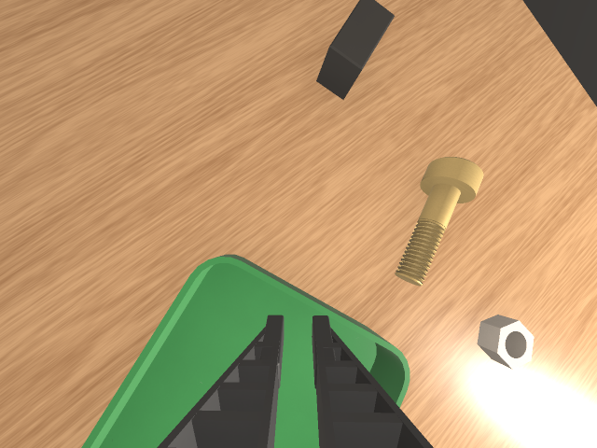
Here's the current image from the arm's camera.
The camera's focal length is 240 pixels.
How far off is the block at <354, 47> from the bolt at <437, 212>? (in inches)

5.0

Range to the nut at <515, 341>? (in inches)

7.7

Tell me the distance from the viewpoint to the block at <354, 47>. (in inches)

6.3

